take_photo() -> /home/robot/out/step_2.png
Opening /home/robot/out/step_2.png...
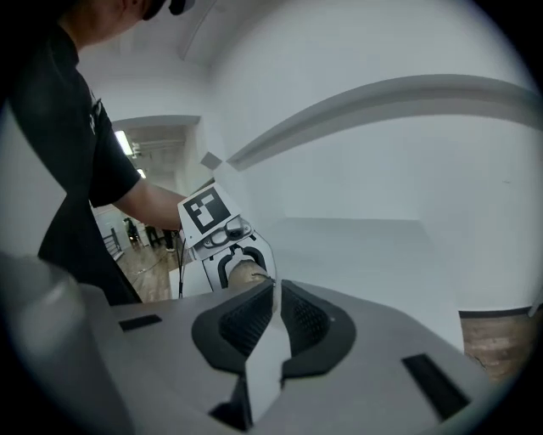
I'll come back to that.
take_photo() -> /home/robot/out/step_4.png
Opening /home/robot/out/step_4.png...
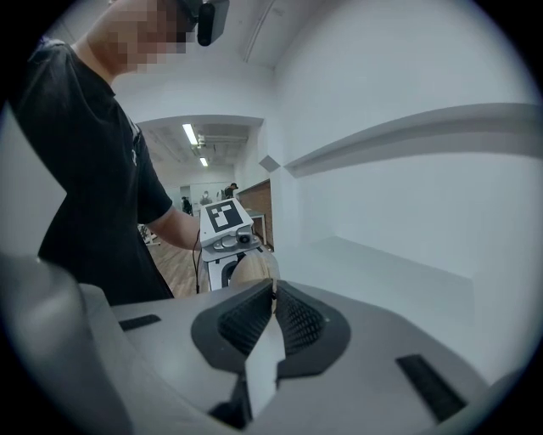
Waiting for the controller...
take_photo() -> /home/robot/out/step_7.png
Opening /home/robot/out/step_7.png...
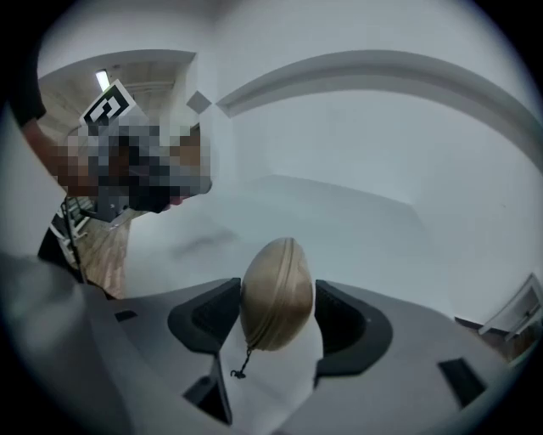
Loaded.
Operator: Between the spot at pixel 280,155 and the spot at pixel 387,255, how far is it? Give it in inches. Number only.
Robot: 38.7
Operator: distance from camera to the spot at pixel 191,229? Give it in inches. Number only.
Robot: 15.1
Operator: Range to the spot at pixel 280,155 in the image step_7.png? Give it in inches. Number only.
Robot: 38.9
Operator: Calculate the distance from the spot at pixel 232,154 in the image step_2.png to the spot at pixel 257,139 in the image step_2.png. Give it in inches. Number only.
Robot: 16.5
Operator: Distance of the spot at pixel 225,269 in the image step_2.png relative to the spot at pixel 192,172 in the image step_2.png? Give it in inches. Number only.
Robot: 135.3
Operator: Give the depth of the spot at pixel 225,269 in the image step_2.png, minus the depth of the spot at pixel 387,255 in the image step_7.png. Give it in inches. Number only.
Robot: -2.4
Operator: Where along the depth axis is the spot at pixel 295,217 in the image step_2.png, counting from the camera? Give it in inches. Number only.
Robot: 45.9
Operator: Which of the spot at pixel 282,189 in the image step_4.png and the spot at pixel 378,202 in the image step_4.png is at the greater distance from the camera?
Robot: spot at pixel 282,189 in the image step_4.png
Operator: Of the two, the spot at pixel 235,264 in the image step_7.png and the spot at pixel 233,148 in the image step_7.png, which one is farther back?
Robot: spot at pixel 233,148 in the image step_7.png
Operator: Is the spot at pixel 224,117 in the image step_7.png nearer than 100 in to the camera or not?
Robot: yes
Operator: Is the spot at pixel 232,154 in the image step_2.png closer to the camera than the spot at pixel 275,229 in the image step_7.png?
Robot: no
